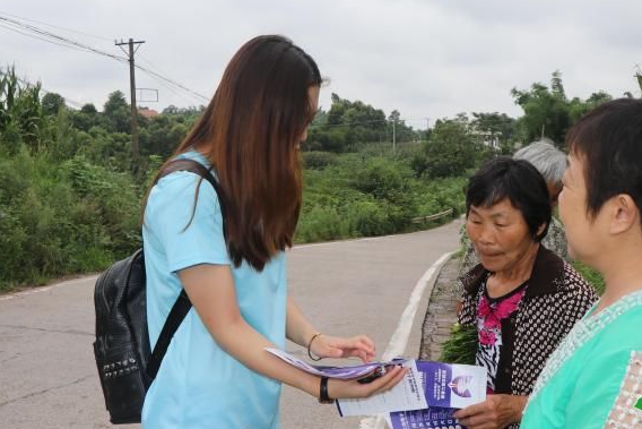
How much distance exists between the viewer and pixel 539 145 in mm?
2835

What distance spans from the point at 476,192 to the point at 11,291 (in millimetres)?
7379

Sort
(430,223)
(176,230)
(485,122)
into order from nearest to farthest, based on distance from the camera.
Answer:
(176,230), (430,223), (485,122)

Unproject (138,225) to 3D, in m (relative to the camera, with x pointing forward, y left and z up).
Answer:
(11.45, 2.96, -0.18)

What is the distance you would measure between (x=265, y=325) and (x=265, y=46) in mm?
681

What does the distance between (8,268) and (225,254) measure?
796 centimetres

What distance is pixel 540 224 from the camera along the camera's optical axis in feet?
7.40

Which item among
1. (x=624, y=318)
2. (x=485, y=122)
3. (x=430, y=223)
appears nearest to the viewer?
(x=624, y=318)

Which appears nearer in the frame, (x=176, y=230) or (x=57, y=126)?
(x=176, y=230)

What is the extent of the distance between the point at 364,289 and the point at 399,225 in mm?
15122

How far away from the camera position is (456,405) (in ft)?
5.98

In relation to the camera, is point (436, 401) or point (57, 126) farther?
point (57, 126)

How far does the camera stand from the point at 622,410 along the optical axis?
1011 mm

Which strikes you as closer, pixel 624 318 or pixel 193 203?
pixel 624 318

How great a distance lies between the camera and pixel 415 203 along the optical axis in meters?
27.4

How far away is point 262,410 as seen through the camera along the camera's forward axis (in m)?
1.71

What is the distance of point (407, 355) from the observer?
19.0 ft

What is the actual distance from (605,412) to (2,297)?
8.07 metres

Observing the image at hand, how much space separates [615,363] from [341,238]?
19125 mm

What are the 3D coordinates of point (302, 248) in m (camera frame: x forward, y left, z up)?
(15.36, 0.40, -0.75)

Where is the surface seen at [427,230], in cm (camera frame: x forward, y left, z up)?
(2534, -396, -59)

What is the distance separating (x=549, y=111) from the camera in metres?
35.3

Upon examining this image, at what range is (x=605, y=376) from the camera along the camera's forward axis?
3.39 ft
